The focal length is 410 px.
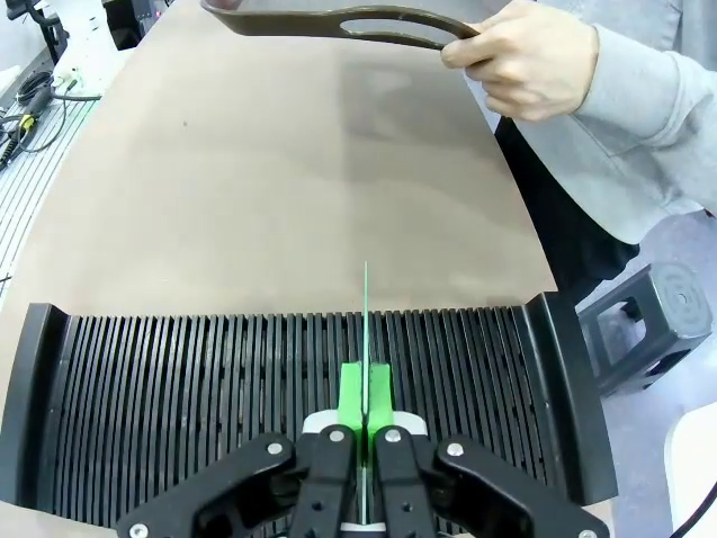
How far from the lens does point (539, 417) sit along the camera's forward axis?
280mm

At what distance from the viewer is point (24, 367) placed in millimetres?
243

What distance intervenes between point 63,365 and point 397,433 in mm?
316

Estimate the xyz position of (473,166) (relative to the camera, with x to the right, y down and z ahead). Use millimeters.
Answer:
(137, -123, 460)

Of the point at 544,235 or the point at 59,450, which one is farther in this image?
the point at 544,235

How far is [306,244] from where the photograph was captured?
0.382 m

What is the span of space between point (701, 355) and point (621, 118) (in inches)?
66.82

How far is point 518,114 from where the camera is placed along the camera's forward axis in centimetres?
26.9

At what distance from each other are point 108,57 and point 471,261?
966 millimetres

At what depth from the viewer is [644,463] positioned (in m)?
1.037

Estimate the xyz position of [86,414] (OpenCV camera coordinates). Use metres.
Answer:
(-0.216, 0.114, 0.254)

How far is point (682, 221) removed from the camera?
5.415 ft

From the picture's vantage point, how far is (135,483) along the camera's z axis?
0.234 metres

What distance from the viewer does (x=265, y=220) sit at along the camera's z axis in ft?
1.300

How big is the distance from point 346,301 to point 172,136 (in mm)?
327

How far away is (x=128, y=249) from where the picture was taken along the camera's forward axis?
369 millimetres

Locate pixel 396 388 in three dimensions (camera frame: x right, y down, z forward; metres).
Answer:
(0.028, 0.089, 0.292)

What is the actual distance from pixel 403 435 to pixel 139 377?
0.856ft

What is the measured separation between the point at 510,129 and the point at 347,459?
55.0 centimetres

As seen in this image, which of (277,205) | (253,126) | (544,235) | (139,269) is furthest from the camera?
(544,235)

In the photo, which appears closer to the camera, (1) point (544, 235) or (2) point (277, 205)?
(2) point (277, 205)

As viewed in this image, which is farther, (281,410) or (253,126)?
(253,126)

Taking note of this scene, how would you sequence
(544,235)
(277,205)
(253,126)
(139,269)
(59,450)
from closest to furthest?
(59,450)
(139,269)
(277,205)
(253,126)
(544,235)
